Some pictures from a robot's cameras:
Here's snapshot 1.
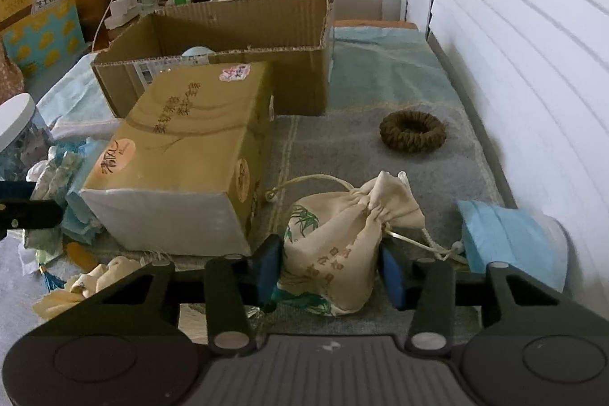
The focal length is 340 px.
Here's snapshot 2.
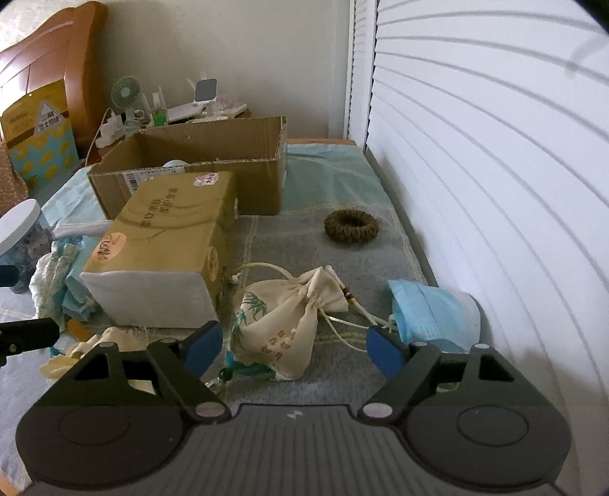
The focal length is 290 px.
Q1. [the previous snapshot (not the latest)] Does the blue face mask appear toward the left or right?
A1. Right

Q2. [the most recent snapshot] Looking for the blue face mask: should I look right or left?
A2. Right

